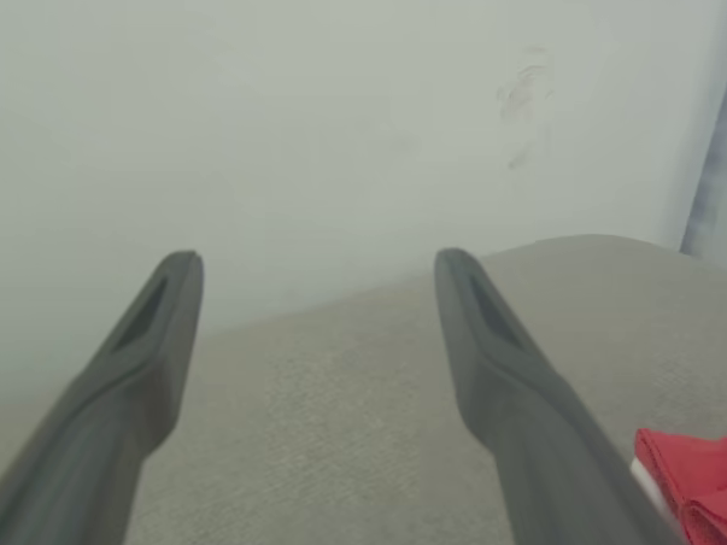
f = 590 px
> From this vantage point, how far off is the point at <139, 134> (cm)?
Close to 50.9 cm.
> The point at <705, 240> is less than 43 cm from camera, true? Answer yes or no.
no
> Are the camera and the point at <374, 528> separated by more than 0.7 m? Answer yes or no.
no
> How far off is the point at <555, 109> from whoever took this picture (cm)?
Estimated at 78.9 cm.
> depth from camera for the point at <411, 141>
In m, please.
The camera is 0.681 m from the point at <411, 141>.
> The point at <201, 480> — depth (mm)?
Roughly 297 mm from the viewpoint.
